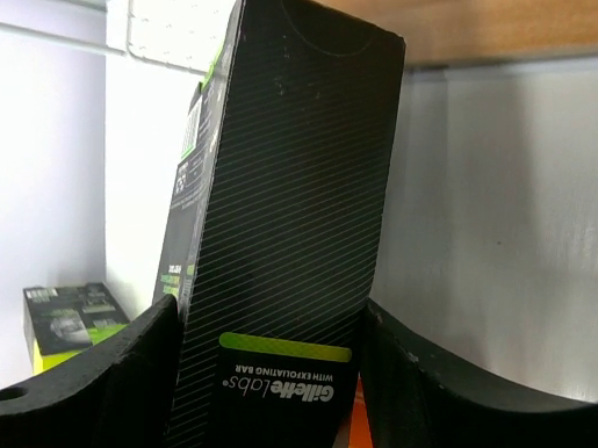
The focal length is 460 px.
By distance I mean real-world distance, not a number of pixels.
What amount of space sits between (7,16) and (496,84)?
1.991 feet

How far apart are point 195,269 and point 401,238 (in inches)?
3.98

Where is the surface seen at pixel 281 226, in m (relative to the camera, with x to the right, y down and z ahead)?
(-0.005, 0.001, 0.120)

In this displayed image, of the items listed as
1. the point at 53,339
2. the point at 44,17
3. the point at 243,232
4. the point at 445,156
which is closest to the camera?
the point at 243,232

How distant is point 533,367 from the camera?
0.144 metres

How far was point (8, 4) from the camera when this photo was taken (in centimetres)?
53.9

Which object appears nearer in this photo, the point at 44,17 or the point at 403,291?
the point at 403,291

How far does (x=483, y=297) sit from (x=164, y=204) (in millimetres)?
310

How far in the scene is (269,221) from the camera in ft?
0.389

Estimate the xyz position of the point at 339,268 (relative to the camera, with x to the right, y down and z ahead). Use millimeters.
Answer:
(11, 12, 124)

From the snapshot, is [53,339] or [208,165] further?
[53,339]

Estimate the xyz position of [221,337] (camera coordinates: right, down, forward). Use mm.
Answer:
(-19, 28, 112)

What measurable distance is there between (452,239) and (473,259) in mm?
11

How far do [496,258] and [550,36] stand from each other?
0.068 metres

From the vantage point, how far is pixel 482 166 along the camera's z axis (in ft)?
0.522

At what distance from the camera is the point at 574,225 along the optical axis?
0.136 meters

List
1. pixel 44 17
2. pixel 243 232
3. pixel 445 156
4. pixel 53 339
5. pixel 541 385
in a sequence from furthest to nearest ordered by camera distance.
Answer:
1. pixel 44 17
2. pixel 53 339
3. pixel 445 156
4. pixel 541 385
5. pixel 243 232

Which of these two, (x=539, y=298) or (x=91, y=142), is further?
(x=91, y=142)

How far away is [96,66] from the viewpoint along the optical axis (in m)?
0.606

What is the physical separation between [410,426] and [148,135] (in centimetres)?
41.5

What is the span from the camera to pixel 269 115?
121 millimetres

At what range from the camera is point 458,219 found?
0.545ft

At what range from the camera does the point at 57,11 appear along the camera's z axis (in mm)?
572
